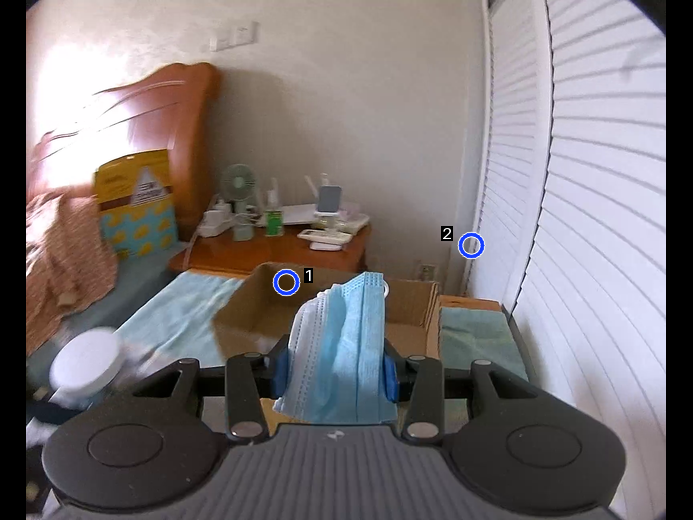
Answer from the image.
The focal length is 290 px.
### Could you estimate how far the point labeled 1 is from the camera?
Approx. 38.7 cm.

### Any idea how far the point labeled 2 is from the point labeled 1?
Approx. 68.6 cm.

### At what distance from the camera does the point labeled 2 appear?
Approx. 85.9 cm.

